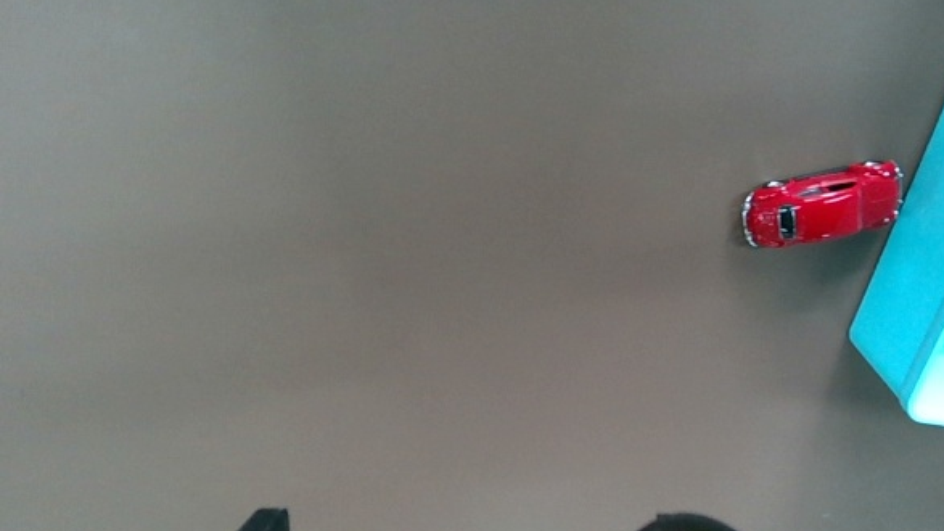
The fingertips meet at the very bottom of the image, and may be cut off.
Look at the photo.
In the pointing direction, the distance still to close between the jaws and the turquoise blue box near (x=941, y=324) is 20cm.
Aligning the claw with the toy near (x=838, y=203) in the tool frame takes 21cm right and 9cm up.
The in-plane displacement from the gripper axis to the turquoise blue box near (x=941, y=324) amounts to 26cm right and 2cm up.
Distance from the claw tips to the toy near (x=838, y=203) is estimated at 33cm.
